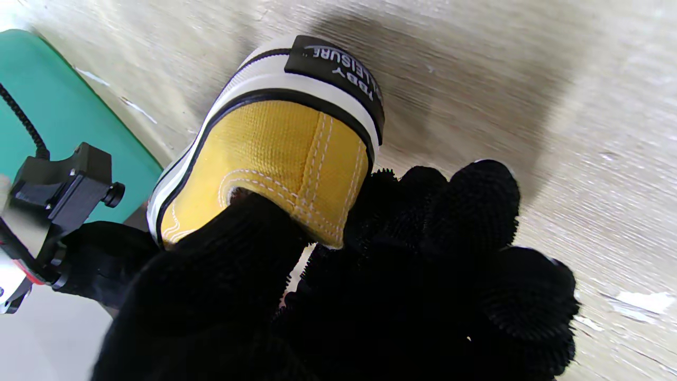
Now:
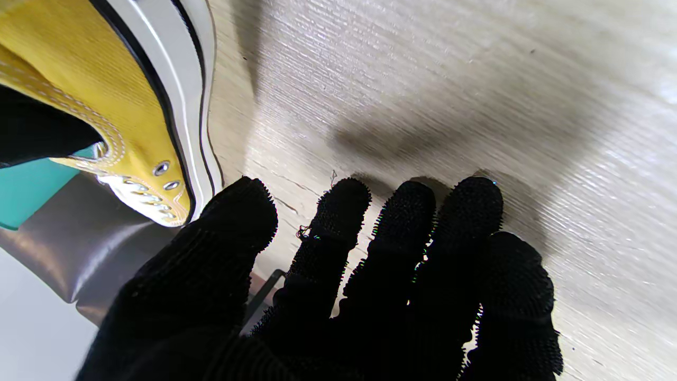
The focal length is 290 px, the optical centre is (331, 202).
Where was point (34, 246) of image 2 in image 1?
hidden
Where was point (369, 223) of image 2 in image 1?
hidden
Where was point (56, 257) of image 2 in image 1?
hidden
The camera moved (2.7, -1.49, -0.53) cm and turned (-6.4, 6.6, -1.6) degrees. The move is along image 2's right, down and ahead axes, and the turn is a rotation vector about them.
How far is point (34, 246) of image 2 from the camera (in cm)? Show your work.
Same point in image 1: hidden, so can't triangulate
Estimated depth ≈ 52.7 cm
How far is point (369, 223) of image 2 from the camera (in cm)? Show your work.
Same point in image 1: hidden, so can't triangulate
Estimated depth ≈ 14.7 cm
